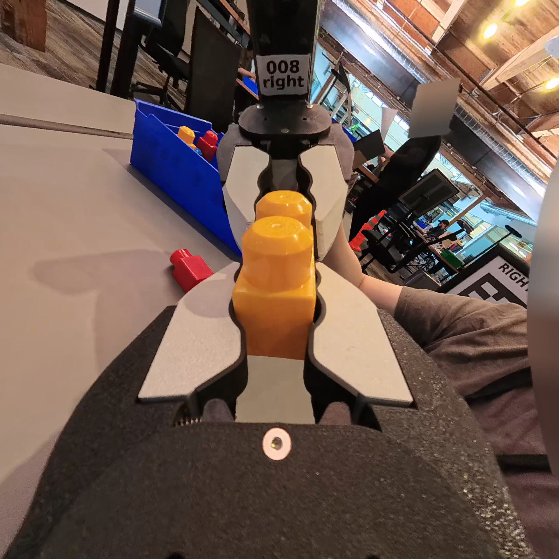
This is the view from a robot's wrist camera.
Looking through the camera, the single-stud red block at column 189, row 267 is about 29.0 cm away.
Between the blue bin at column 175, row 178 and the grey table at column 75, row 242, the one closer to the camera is the grey table.
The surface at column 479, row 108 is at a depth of 436.8 cm.
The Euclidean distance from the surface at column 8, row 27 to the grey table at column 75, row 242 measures 316.3 cm.
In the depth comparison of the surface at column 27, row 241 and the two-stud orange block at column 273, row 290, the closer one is the two-stud orange block at column 273, row 290.
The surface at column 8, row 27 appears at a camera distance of 185.3 cm.
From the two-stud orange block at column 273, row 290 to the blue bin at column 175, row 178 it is 39.8 cm.
